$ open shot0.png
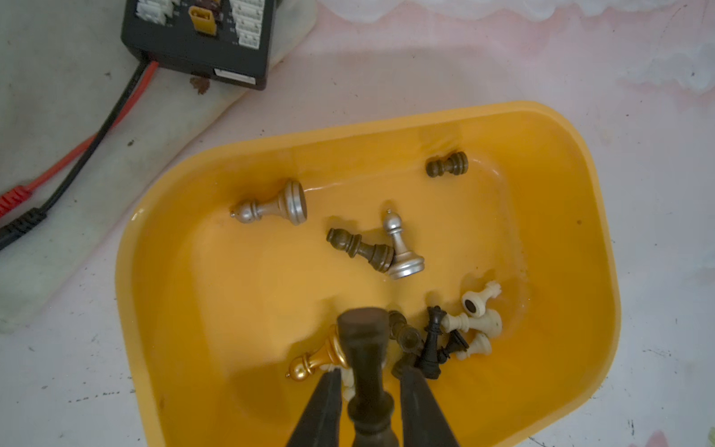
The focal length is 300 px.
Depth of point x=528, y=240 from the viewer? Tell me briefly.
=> Approximately 222 mm.
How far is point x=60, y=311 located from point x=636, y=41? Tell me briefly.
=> About 484 mm apart.
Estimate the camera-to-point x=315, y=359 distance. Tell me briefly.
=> The camera is 181 mm from point x=315, y=359.
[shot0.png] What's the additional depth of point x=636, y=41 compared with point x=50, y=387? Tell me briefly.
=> About 110 mm.
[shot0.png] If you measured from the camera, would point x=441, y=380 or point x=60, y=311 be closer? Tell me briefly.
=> Point x=60, y=311 sits closer.
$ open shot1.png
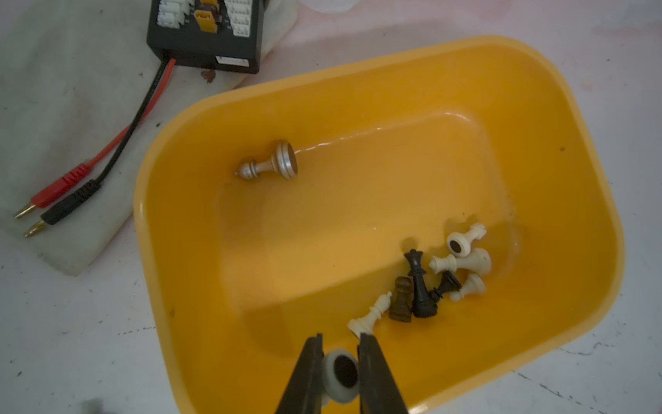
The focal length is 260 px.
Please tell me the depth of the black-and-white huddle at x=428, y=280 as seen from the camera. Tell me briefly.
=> Approximately 188 mm.
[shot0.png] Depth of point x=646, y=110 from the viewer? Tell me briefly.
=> That's 274 mm.
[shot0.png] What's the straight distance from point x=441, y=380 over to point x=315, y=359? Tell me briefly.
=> 88 mm
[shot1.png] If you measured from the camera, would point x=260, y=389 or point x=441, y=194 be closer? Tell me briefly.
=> Point x=260, y=389 is nearer.
